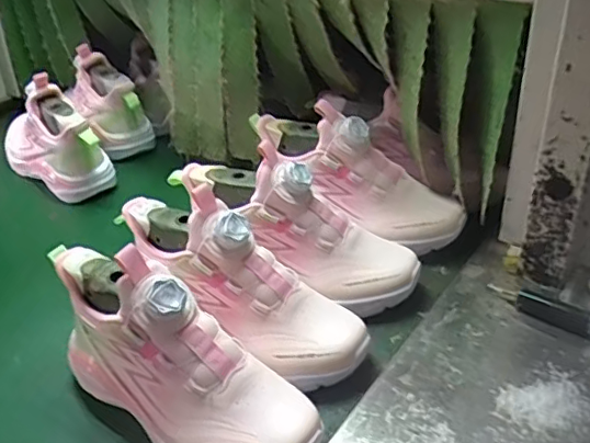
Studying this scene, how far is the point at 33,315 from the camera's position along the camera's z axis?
586 millimetres

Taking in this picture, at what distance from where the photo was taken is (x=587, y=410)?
42.8 centimetres

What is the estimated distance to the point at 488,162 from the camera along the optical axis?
566 mm

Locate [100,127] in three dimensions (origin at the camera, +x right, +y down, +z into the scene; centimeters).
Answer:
(-25.1, -12.1, 79.8)

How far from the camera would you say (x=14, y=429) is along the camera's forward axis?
1.581 ft

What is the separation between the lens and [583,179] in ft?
1.57

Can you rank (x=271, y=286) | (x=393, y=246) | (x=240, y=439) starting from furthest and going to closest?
(x=393, y=246) → (x=271, y=286) → (x=240, y=439)

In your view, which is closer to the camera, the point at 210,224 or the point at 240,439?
the point at 240,439

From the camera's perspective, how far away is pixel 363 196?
621 millimetres

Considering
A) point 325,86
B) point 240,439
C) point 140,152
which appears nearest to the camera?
point 240,439

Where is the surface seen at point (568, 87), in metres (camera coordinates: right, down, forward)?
(0.198, -0.097, 0.447)

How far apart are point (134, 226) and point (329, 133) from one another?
21.1cm

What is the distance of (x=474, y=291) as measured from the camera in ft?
1.77

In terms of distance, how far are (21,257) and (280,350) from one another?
334 mm

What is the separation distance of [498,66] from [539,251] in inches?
6.32

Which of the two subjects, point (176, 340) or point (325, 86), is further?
point (325, 86)

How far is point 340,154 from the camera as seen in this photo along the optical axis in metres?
0.61

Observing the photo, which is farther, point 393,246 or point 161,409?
point 393,246

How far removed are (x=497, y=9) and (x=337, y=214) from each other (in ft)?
0.71

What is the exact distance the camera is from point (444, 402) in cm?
44.2

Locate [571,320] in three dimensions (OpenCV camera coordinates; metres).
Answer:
(0.221, 0.079, 0.495)

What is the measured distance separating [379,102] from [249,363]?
1.167 ft

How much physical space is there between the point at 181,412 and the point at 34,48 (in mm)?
674
